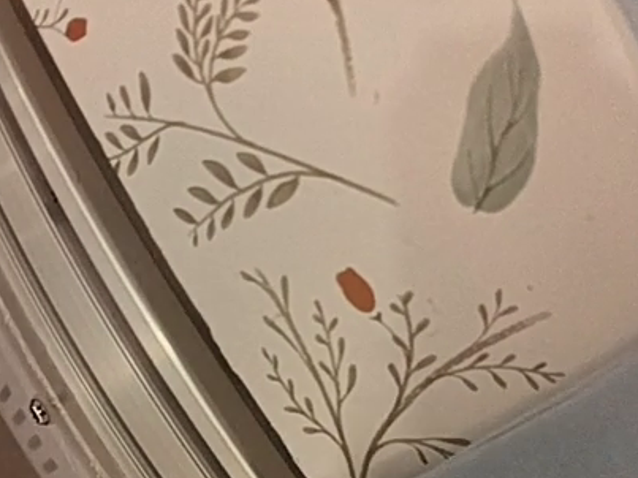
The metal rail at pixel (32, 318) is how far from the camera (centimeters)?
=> 15.1
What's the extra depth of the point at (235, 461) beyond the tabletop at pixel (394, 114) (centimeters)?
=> 4.0
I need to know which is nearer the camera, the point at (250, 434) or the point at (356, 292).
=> point at (356, 292)
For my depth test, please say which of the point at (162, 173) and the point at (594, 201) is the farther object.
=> point at (162, 173)
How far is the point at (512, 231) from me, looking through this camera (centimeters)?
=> 7.7
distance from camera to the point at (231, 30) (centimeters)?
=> 9.1
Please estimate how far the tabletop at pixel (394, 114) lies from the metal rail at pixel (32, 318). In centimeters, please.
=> 13.1
